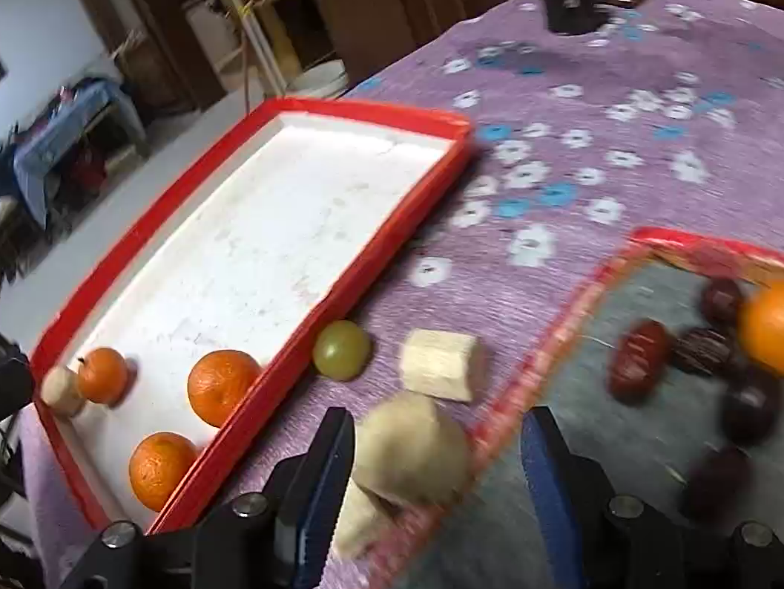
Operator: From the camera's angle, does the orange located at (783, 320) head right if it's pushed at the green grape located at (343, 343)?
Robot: no
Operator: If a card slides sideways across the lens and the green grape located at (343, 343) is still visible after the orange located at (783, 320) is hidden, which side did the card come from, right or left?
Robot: right
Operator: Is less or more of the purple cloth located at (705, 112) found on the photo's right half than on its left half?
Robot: more
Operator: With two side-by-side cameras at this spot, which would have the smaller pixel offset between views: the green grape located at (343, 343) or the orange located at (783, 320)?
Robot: the green grape
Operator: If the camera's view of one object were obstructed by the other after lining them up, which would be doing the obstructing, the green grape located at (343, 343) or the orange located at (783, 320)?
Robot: the orange
